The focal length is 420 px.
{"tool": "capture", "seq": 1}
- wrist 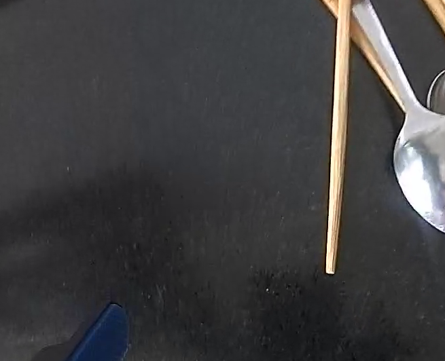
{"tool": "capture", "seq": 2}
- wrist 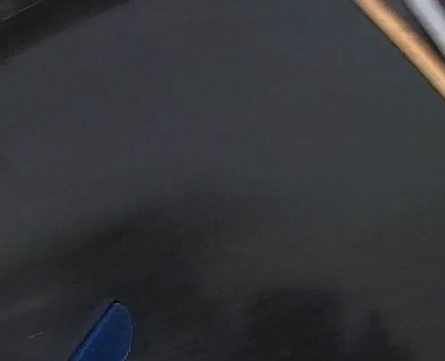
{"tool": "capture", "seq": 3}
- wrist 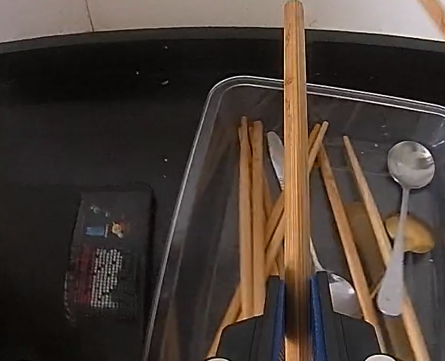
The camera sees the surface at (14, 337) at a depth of 260 mm.
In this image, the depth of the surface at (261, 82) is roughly 304 mm.
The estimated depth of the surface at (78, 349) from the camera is 260 mm.
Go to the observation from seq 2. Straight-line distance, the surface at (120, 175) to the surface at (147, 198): 20 mm.
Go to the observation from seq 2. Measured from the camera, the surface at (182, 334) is 188 mm away.
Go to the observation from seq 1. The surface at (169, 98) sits 197 mm from the camera.
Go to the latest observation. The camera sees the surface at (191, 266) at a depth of 259 mm.
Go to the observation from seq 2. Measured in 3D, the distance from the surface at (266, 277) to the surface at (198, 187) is 55 mm.
